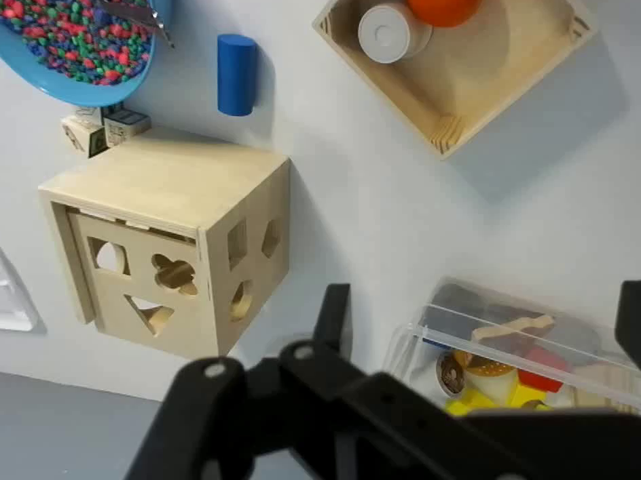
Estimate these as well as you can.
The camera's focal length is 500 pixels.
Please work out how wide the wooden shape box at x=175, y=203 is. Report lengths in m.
About 0.217 m.
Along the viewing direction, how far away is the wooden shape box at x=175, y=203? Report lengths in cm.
Close to 37.6 cm.
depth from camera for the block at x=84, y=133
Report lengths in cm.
Roughly 47.6 cm from the viewpoint.
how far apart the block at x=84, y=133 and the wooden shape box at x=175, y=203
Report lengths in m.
About 0.180 m, straight-line.
